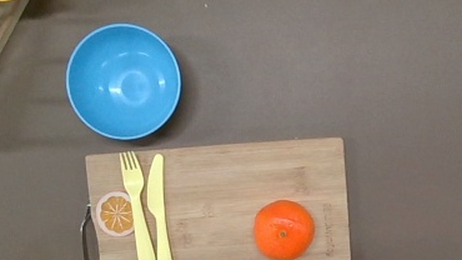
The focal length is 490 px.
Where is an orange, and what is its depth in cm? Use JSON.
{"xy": [285, 224], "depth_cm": 56.8}
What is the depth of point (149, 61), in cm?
60.3
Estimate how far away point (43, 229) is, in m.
0.633
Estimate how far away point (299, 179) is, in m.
0.620
